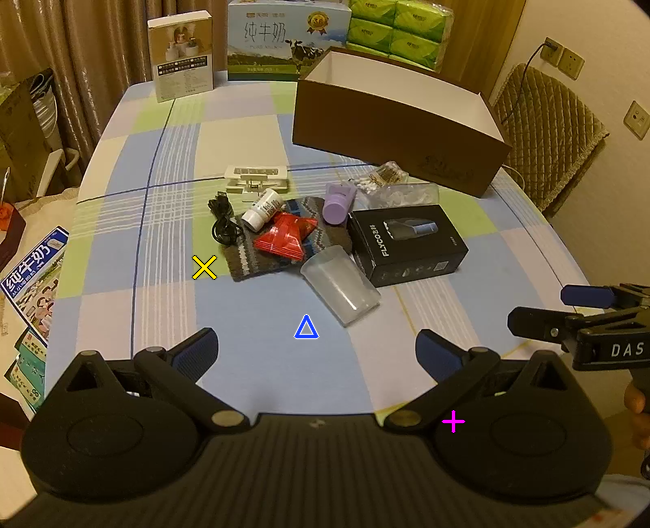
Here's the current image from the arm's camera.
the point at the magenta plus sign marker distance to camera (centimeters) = 5.5
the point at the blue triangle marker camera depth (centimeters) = 29.6
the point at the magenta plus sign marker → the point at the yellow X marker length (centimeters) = 31.1
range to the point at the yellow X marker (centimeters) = 32.3
